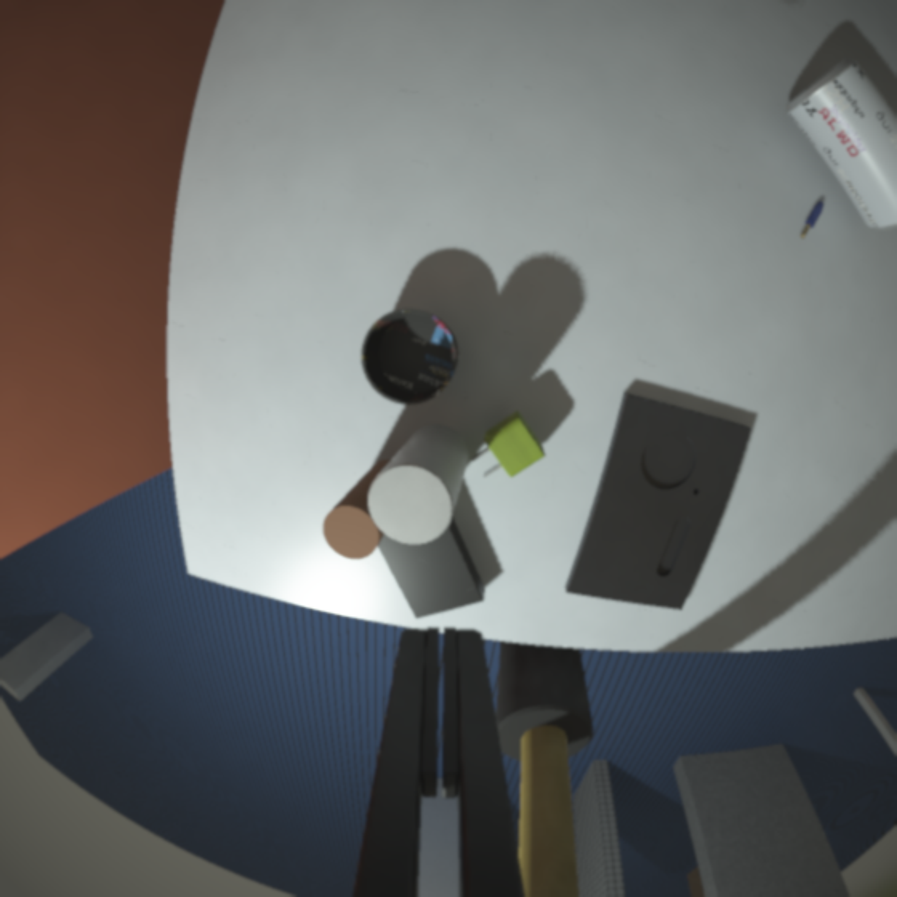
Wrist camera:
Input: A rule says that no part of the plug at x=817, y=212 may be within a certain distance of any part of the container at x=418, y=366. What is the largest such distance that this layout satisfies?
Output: 26 centimetres.
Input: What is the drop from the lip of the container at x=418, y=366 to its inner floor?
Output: 3 centimetres.
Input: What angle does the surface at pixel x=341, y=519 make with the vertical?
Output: 90 degrees.
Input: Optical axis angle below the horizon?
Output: 73 degrees.
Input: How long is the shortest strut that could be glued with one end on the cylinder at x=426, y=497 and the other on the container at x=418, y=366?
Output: 2 centimetres.
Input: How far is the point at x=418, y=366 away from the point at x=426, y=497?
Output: 10 centimetres.
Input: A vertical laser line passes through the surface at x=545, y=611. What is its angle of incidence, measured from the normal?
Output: 0 degrees.
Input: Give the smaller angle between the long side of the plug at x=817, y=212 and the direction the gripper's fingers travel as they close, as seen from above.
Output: 56 degrees.
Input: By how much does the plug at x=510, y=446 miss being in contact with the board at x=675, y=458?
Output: 4 centimetres.
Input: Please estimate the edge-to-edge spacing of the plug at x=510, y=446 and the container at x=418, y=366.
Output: 4 centimetres.
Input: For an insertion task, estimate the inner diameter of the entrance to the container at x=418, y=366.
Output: 5 centimetres.
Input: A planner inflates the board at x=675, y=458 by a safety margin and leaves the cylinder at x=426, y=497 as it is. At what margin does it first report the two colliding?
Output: 9 centimetres.
